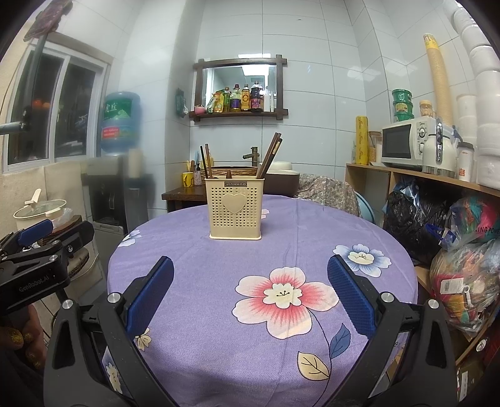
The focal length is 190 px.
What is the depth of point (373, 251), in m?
0.39
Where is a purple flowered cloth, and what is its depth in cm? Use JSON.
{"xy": [250, 325], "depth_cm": 21.5}
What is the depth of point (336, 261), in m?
0.10
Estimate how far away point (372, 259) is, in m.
0.36
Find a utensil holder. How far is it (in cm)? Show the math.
Location: (235, 199)
Endpoints: (233, 239), (234, 176)
Apparent size = √((234 − 233)² + (239 − 176)²) = 63 px
True size ≈ 16.0 cm
Distance from the camera = focal length × true size / apparent size = 190 × 16.0 / 63 = 48.3 cm
